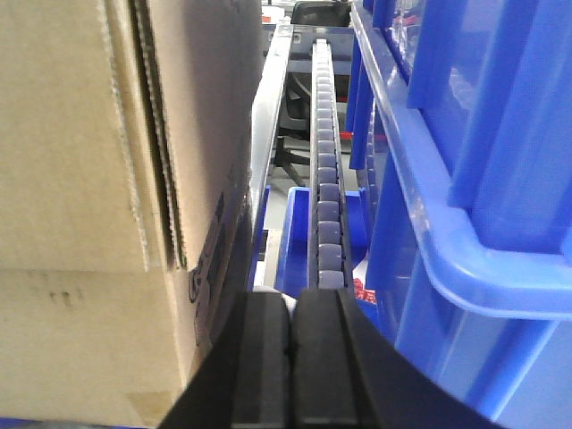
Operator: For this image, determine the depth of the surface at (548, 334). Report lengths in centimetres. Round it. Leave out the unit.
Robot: 17
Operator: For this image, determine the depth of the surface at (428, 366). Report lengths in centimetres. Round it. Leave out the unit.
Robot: 22
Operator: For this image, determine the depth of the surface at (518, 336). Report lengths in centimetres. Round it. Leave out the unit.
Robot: 18
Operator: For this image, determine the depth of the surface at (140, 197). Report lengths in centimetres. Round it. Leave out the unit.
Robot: 15
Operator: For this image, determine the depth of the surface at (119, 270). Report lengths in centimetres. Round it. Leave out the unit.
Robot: 17
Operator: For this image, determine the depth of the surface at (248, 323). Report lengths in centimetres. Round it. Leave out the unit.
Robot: 9
